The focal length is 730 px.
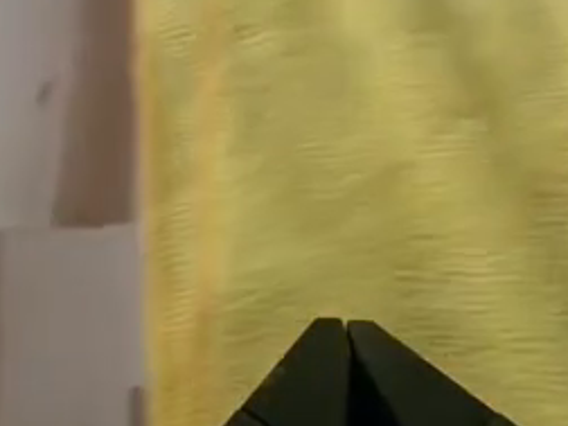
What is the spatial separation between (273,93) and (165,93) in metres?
0.030

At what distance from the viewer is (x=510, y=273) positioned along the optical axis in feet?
0.573

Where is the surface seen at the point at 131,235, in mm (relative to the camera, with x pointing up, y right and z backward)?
(-6, -38, -185)

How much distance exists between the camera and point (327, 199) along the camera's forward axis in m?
0.185

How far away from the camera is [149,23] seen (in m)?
0.209

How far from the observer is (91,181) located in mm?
192

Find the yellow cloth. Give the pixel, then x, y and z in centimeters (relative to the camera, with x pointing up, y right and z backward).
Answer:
[467, 111], at (2.6, 4.8, -19.2)

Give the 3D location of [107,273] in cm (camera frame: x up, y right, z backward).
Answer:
(-1.5, -4.4, -18.2)

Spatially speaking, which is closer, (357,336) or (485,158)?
(357,336)

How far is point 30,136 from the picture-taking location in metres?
0.198

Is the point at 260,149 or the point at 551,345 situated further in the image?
the point at 260,149

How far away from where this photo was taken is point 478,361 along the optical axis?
0.550ft

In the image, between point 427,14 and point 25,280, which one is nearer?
point 25,280

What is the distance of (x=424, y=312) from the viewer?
0.173 m

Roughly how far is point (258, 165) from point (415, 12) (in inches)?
2.49

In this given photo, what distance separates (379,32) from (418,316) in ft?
0.265

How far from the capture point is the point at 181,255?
0.182m

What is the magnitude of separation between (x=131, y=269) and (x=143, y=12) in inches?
3.03
